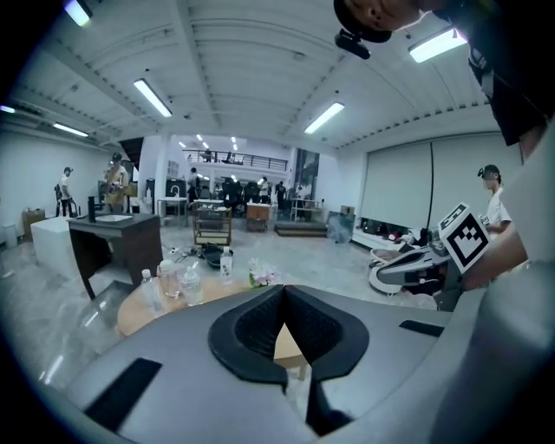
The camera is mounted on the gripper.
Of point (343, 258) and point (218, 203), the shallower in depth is point (343, 258).
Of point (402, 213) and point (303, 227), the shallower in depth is point (402, 213).
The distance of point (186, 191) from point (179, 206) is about 0.58 meters.
